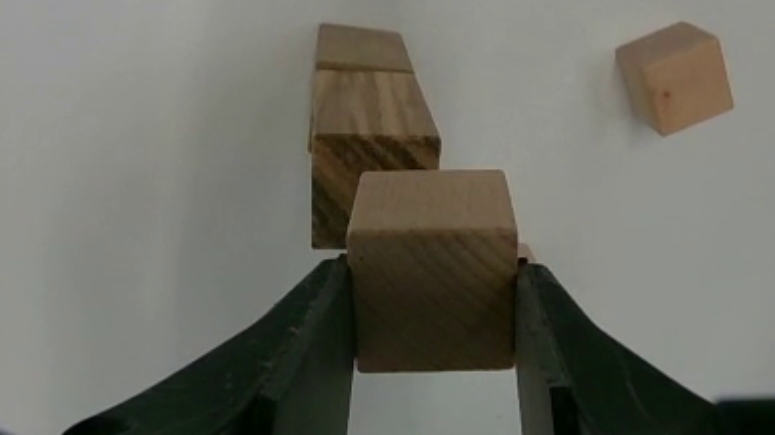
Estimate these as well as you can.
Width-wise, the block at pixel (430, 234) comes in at 3.0cm.
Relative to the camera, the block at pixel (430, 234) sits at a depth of 13.9cm.
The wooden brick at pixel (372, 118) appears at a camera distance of 19.2cm.
